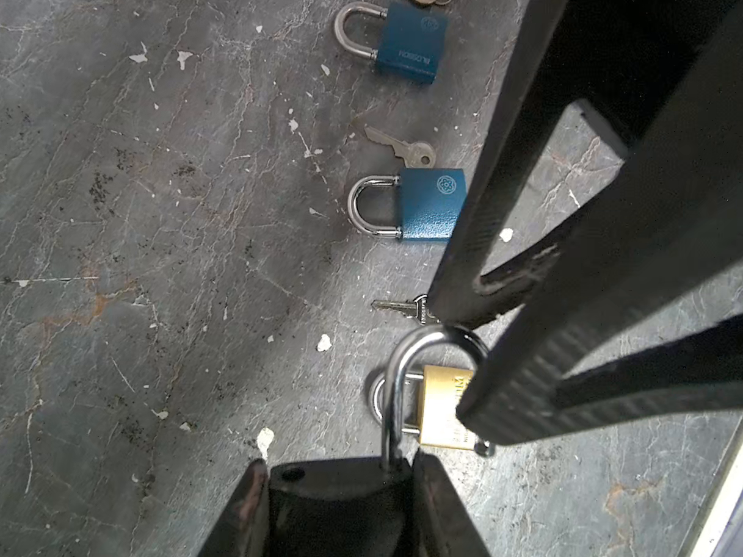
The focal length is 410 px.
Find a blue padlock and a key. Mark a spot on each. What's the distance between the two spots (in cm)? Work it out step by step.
Blue padlock: pixel (409, 49), depth ≈ 22.7 cm
Key: pixel (417, 154), depth ≈ 22.9 cm
Gap in the image plane ≈ 5.4 cm
Depth gap = 22.9 − 22.7 = 0.2 cm
Distance = √(gap in the image plane² + depth gap²) = √(5.4² + 0.2²) = 5.4 cm
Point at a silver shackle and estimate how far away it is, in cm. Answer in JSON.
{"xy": [438, 334], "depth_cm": 10.0}
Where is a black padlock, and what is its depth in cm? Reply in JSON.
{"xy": [340, 504], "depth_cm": 8.4}
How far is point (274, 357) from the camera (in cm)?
20.5
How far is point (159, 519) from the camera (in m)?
0.19
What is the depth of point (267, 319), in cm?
20.8
